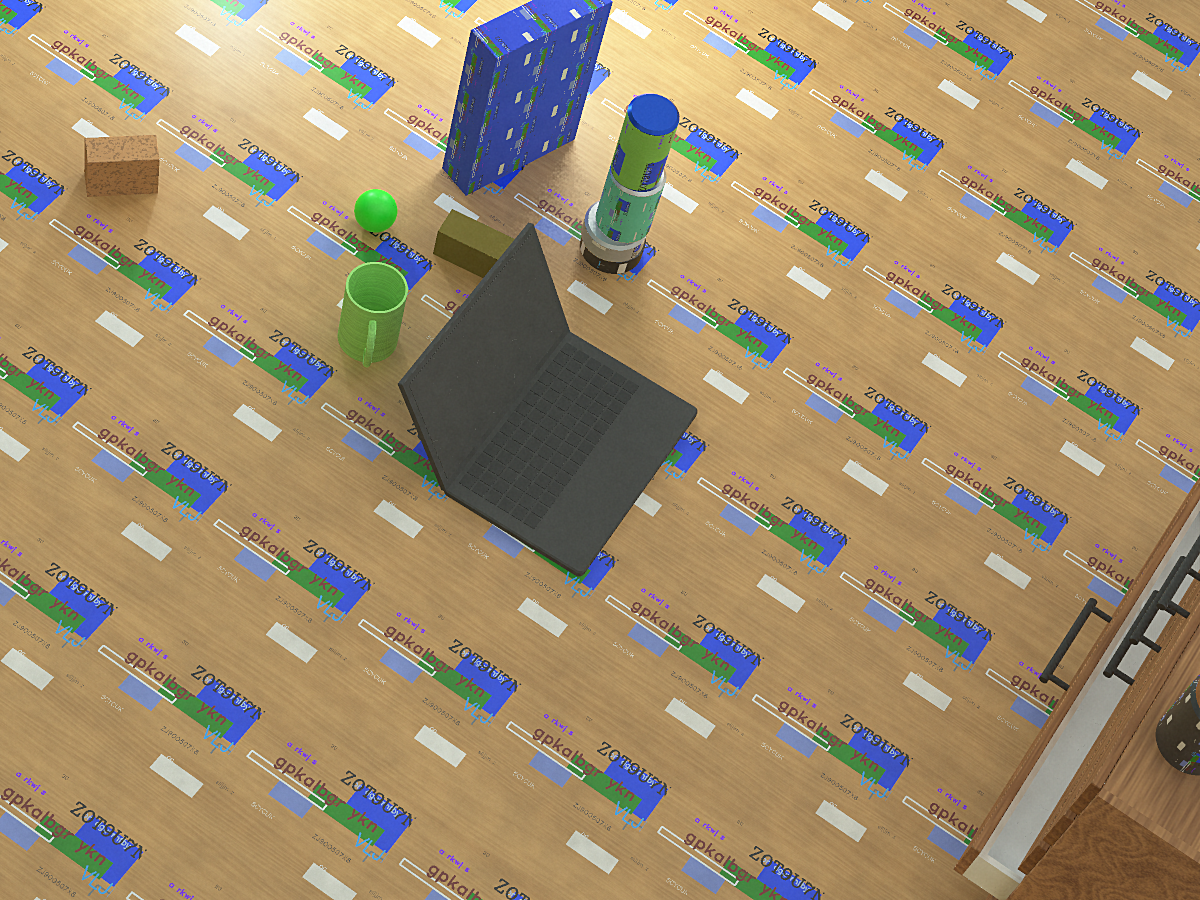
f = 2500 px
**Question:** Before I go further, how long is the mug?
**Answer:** Around 0.13 m, longest side.

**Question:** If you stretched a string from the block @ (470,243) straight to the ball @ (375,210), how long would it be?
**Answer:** About 0.13 m apart.

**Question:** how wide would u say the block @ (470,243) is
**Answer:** Approximately 0.08 m.

